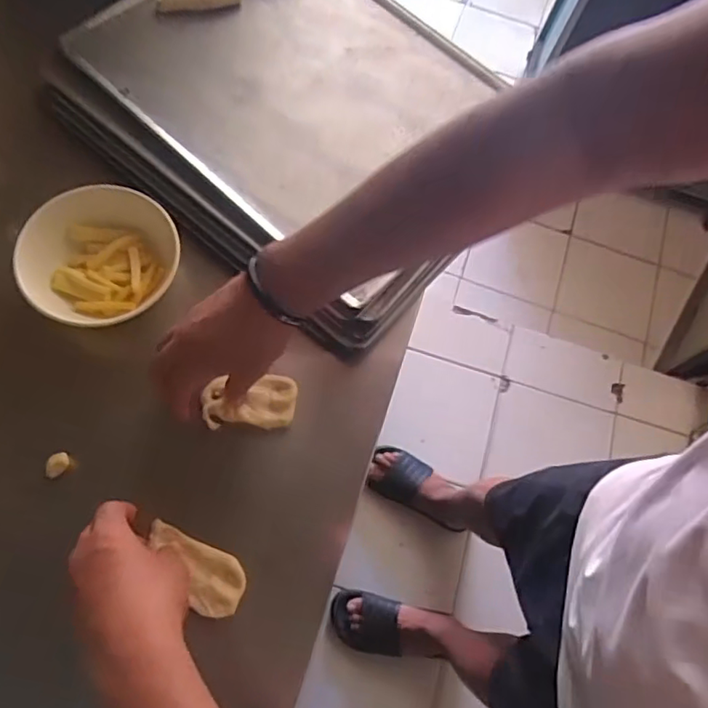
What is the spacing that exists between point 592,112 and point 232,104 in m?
0.398

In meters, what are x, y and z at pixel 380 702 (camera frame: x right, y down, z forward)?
(0.052, 0.708, 1.176)

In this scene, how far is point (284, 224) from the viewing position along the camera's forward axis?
22.52 inches

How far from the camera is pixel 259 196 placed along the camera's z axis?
0.583 metres

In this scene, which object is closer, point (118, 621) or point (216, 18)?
point (118, 621)

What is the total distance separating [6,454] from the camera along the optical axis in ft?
1.670

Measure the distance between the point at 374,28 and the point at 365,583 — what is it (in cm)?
102.6

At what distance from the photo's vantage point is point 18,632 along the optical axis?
48.4cm

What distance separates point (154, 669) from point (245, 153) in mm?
470

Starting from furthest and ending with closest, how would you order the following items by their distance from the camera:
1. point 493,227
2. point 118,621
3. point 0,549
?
1. point 0,549
2. point 493,227
3. point 118,621

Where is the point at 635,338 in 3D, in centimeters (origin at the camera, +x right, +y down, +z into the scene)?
(90.1, -4.9, 192.5)

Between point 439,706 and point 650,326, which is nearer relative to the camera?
point 439,706

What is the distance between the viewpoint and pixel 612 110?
1.151 feet

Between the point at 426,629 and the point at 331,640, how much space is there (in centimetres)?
19.7

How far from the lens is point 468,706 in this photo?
1192 mm

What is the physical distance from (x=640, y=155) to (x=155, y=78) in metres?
0.485

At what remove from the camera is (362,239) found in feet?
1.411

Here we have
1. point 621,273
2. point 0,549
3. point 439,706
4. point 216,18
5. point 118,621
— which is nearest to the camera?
point 118,621

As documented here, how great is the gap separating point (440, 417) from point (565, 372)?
0.367 metres

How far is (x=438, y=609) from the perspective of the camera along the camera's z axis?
1234 millimetres

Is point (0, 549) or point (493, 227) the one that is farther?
point (0, 549)

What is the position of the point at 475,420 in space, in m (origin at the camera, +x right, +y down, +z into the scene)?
(0.294, 0.163, 1.435)

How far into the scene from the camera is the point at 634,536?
0.407 metres
